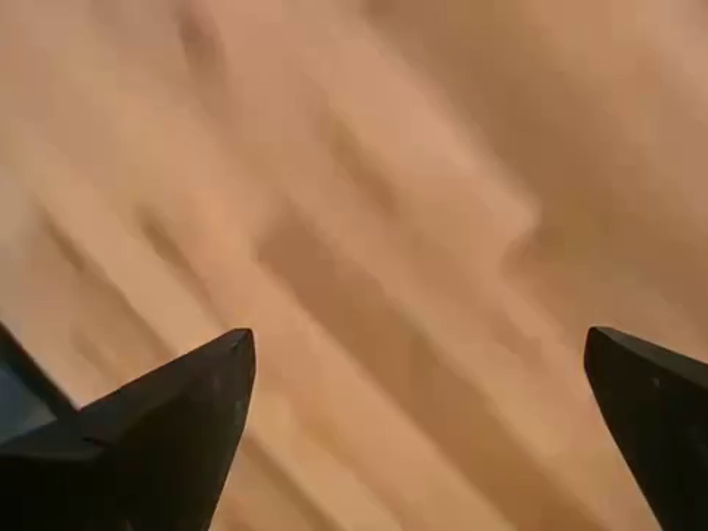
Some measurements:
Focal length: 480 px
Q: closer one? pixel (413, 189) / pixel (102, 503)
A: Pixel (102, 503).
Q: How far from the camera would you say pixel (345, 450) is?
A: 29 centimetres.
Q: Would you say pixel (179, 143) sits under 20 centimetres away from the camera?
A: No.
